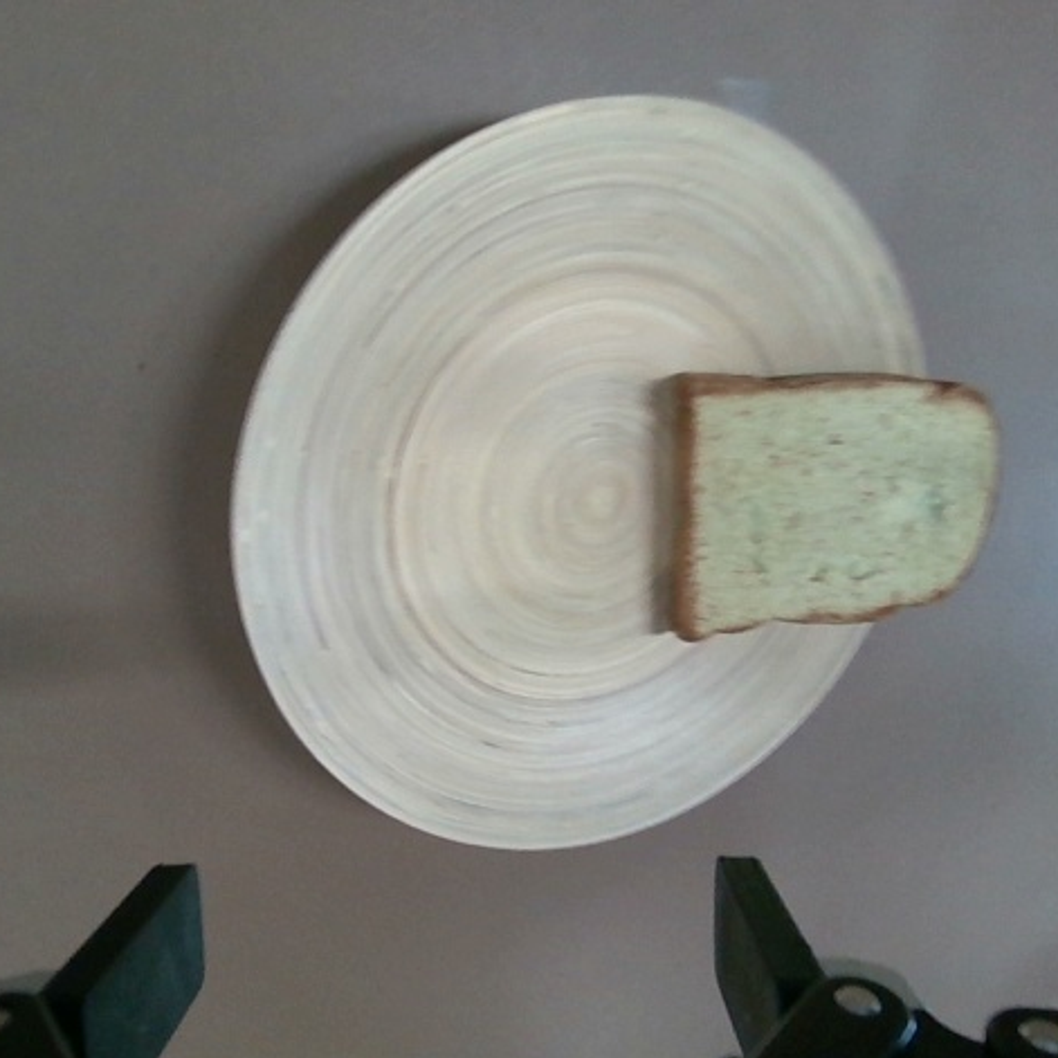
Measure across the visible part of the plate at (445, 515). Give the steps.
Physical size ~ 29.8 cm
Opposite edges: (489, 846), (645, 98)
Size in the image = sqrt((645 - 489)**2 + (846 - 98)**2) = 764 px
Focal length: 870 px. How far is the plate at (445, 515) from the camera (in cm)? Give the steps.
Depth = focal length * physical size / size in the image = 870 * 29.8 / 764 = 33.9 cm
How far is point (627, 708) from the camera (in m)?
0.41
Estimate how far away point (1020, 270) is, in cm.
43.8
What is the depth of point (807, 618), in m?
0.40
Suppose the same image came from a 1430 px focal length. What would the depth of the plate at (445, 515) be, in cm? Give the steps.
Depth = focal length * physical size / size in the image = 1430 * 29.8 / 764 = 55.8 cm
